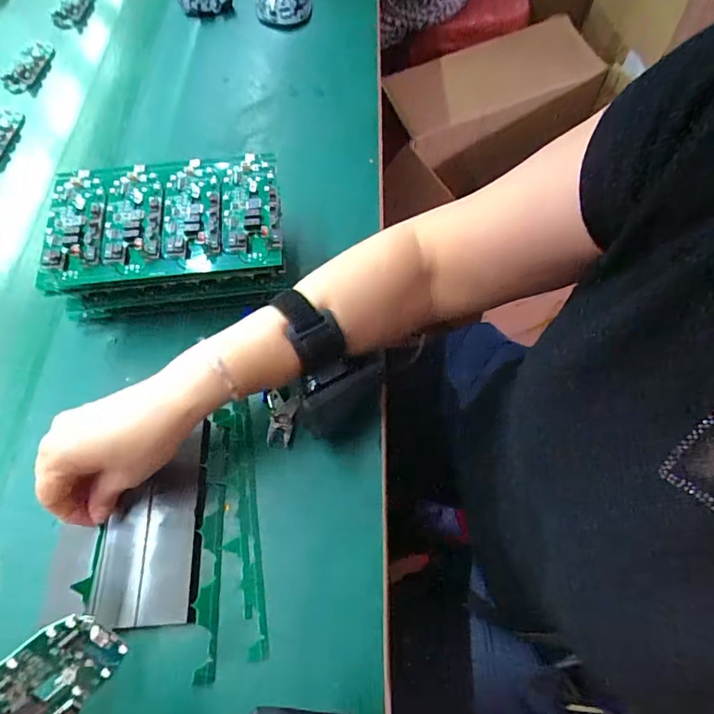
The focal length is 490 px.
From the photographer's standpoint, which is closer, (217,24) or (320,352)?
(320,352)

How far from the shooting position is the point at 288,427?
39.5 centimetres

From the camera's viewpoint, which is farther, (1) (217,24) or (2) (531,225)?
(1) (217,24)

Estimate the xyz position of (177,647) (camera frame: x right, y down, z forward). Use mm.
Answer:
(-120, 194, 325)

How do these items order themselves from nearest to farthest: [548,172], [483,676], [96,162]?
1. [548,172]
2. [483,676]
3. [96,162]

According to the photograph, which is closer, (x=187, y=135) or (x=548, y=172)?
(x=548, y=172)

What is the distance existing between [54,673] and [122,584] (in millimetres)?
110

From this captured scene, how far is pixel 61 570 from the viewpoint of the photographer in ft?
1.170

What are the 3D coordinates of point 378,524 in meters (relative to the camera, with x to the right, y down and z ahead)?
(0.017, 0.130, 0.379)

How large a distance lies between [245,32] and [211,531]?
26.01 inches

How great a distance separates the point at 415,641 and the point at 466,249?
14.77 inches

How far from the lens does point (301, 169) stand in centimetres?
86.3

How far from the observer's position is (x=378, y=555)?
36.8 cm

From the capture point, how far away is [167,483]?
0.378m

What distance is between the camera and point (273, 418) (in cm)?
39.6

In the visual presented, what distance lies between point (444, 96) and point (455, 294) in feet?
3.060

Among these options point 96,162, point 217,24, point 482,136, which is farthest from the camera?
point 482,136

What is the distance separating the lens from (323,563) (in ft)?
1.189

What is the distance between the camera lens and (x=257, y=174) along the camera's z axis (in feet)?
1.376

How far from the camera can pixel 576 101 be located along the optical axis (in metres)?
1.148

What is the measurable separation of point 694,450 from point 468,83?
47.04 inches

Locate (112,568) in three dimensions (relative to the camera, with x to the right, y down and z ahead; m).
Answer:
(-0.173, 0.149, 0.345)

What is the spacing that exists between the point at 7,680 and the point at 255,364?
0.199 metres
